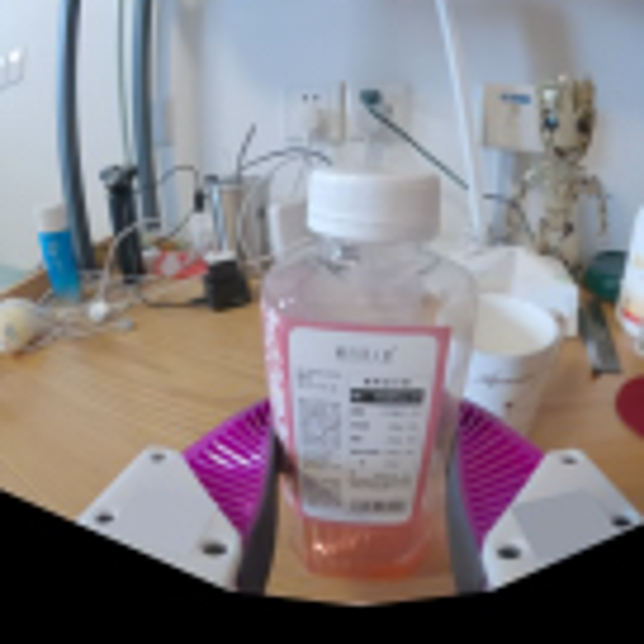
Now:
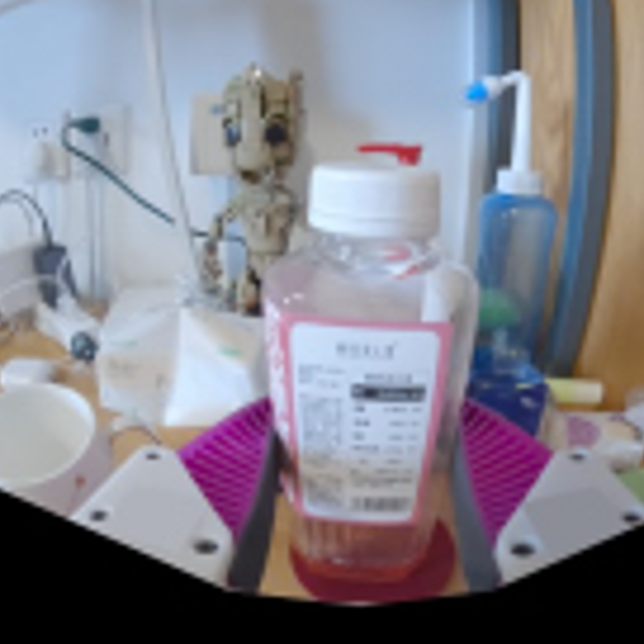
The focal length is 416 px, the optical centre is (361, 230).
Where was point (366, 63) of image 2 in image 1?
[602, 69]
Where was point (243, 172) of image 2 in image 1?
[557, 150]
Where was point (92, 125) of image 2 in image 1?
[372, 97]
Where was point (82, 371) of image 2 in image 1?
hidden
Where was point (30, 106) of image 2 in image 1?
[296, 75]
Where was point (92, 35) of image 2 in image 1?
[365, 18]
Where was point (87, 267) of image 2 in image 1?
hidden
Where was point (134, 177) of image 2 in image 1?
[415, 145]
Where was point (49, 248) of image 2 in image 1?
hidden
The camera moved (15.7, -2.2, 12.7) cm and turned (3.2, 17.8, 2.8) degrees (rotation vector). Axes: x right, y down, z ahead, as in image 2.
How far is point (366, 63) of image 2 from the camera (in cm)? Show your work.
Match in image 1: (602, 69)
Lens distortion: too large to triangulate
Depth by eye ≈ 43.8 cm
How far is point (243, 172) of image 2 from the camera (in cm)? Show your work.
Match in image 1: (557, 150)
Lens distortion: too large to triangulate
Depth by eye ≈ 30.3 cm
